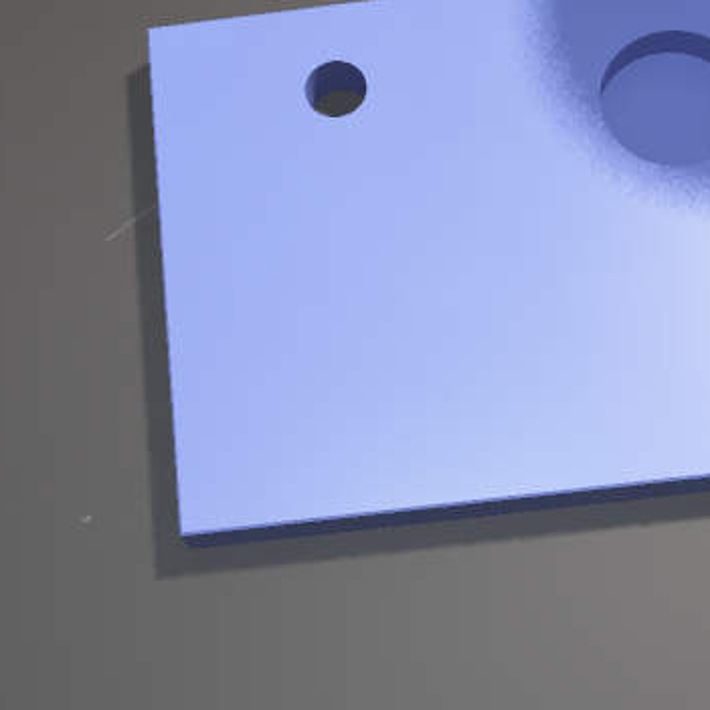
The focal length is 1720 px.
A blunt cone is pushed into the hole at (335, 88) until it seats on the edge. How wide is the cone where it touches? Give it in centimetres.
Approximately 1.2 cm

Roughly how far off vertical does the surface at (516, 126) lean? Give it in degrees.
Approximately 90°

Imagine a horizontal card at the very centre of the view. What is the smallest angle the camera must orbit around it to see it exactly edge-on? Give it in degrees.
Approximately 72°

